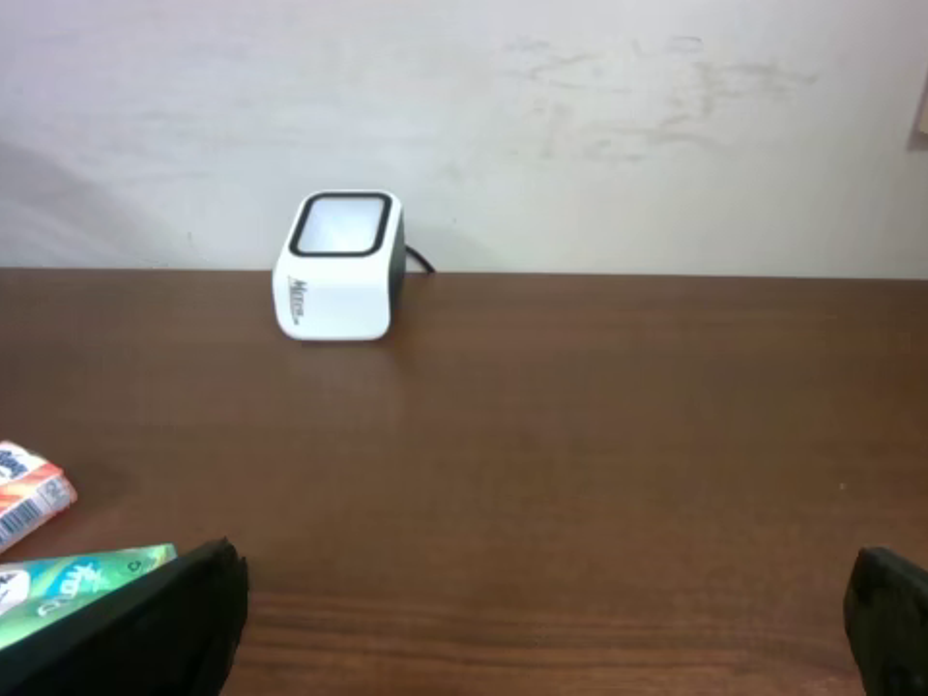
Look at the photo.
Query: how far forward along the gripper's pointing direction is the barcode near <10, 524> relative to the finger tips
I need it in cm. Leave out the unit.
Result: 17.1
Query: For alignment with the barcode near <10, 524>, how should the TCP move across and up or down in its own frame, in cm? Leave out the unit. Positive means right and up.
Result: [-26.7, -13.9]
